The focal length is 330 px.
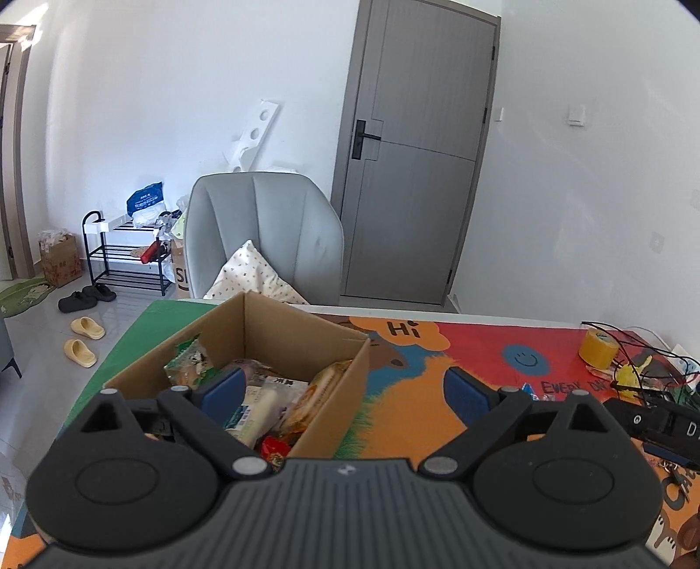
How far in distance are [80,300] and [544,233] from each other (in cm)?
247.0

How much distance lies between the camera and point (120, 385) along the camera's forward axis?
204 millimetres

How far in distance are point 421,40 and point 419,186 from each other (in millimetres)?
901

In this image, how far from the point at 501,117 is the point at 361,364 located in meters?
1.794

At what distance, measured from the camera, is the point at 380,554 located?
37 millimetres

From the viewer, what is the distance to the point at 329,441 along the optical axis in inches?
9.53

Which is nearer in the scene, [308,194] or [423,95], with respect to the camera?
[308,194]

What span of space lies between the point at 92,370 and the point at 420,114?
7.061 feet

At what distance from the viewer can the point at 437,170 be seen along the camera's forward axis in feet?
5.772

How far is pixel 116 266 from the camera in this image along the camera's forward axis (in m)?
1.848

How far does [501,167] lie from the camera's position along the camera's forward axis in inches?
59.47

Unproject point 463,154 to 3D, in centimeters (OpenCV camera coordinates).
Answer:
(70.1, -82.1, 171.6)

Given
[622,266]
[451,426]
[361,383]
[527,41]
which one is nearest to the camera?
[361,383]

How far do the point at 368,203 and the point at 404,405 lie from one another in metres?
1.609

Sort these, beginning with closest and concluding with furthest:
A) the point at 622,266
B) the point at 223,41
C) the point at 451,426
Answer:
the point at 451,426
the point at 622,266
the point at 223,41

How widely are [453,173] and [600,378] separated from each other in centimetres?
159.7

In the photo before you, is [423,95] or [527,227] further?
[423,95]

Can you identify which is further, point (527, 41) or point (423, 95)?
point (423, 95)

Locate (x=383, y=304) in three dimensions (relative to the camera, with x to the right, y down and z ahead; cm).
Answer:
(24.1, 6.9, 208.4)

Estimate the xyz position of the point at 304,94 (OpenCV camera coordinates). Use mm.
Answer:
(-220, -1076, 1522)

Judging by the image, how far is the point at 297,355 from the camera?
34.8 centimetres

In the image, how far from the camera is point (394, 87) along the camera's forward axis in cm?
152.6

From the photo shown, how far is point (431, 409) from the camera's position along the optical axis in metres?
0.361
